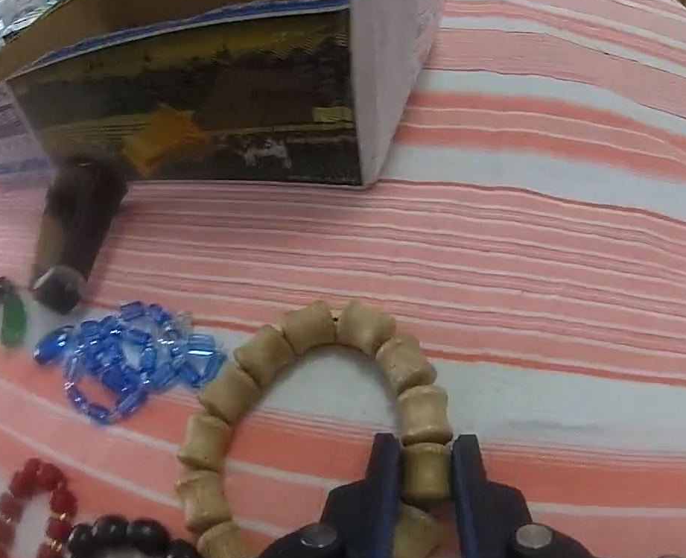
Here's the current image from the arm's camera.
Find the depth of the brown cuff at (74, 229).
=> Around 16.8 centimetres.
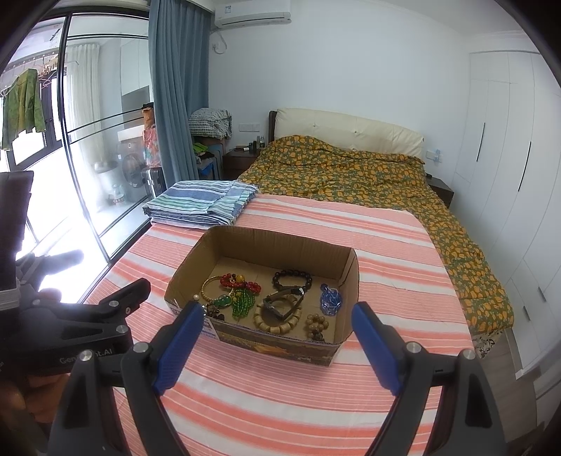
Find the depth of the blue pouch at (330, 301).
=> Around 38.4 centimetres.
